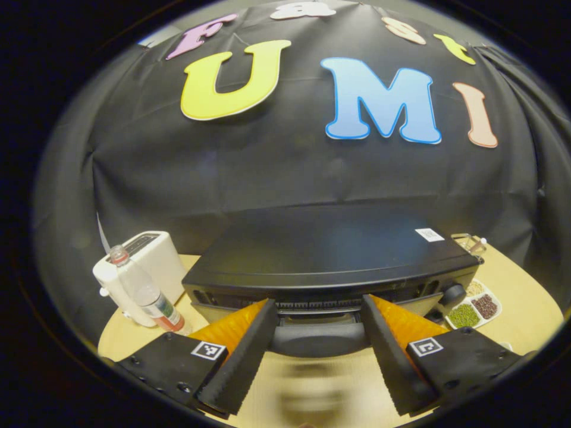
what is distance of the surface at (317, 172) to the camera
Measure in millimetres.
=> 464 millimetres
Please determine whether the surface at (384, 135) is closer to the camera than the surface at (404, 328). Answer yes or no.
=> no
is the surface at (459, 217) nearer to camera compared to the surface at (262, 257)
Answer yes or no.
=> no
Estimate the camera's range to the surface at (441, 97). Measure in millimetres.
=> 314 millimetres
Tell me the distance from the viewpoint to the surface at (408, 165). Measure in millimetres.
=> 418 millimetres
